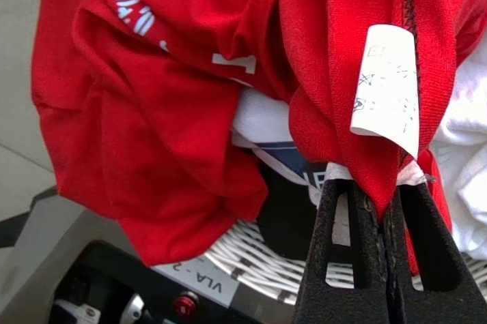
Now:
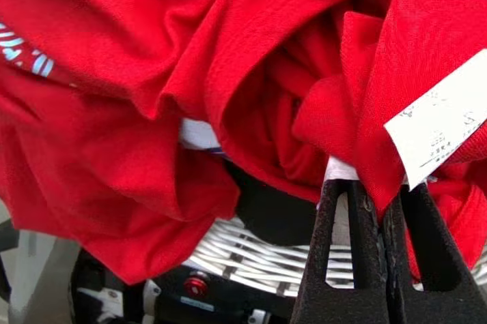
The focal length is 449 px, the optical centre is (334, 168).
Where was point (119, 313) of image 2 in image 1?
out of view
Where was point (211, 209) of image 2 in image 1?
[242, 200]
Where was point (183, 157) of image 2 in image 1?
[231, 149]
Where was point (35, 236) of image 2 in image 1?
[40, 234]
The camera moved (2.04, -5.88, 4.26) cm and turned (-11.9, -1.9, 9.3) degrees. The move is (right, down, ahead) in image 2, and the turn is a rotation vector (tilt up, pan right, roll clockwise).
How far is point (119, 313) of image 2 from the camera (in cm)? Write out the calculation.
Match in image 1: out of view, so can't triangulate
Estimated depth ≈ 65.1 cm
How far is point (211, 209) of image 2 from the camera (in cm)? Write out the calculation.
Match in image 1: (242, 200)
Lens distortion: small
Corrected for the turn = (242, 200) rotated by (11.9, 1.9, -9.3) degrees = (256, 120)
Parallax in y = 120 − 209 = -89 px
Pixels from centre = 120 − 168 = -48 px
Depth = (focal length × move down − pixels from centre × move ahead) ÷ parallax = (449 × (-5.88) − (-48) × 4.26) ÷ (-89) = (-2640.12 − (-204.48)) ÷ (-89) = -2435.64 ÷ (-89) = 27.4 cm
